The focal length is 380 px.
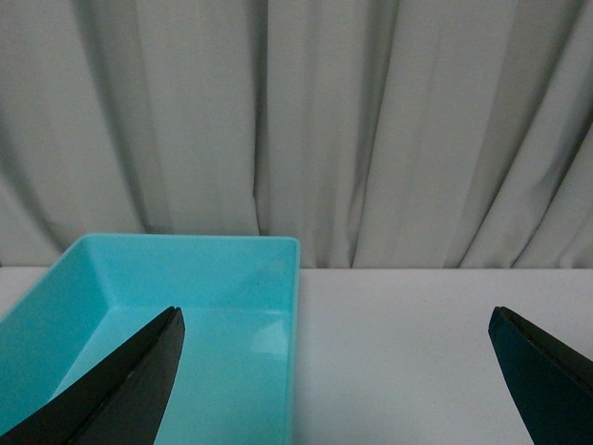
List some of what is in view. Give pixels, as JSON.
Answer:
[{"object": "turquoise tray", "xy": [193, 239]}]

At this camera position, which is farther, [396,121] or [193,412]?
[396,121]

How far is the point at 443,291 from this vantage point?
496mm

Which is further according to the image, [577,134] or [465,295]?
[465,295]

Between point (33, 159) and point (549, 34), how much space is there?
0.563 meters

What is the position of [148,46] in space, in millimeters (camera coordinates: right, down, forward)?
(-140, -166, 361)

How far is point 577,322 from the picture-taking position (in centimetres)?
45.2

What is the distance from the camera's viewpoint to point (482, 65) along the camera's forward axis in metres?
0.366

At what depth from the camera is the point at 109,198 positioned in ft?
1.487

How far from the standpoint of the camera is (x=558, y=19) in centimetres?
35.9

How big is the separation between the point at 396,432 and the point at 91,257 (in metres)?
0.365

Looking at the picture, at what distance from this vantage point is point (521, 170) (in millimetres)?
430

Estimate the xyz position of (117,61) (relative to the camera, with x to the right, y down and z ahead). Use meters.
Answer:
(-0.181, -0.163, 0.387)

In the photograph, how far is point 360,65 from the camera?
1.239ft

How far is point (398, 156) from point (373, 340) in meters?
0.207

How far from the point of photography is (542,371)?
3.20 inches

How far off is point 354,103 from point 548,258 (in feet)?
1.180

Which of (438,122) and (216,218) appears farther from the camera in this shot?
(216,218)
